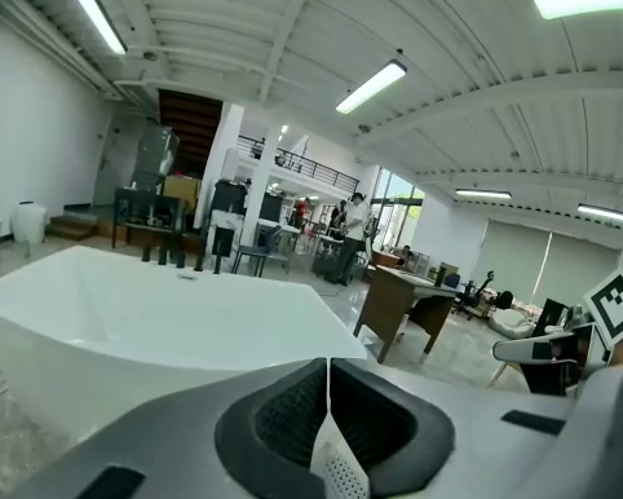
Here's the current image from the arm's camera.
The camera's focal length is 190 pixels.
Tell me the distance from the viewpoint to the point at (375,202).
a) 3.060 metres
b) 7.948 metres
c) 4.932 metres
c) 4.932 metres
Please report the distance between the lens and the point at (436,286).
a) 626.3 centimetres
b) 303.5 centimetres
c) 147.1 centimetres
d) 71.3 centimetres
c) 147.1 centimetres
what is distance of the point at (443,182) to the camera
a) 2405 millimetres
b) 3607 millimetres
b) 3607 millimetres
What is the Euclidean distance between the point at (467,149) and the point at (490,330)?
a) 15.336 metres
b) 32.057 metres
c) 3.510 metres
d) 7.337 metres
c) 3.510 metres
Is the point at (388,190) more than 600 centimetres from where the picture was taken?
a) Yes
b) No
b) No
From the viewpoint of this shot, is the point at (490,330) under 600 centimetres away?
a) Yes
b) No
a) Yes
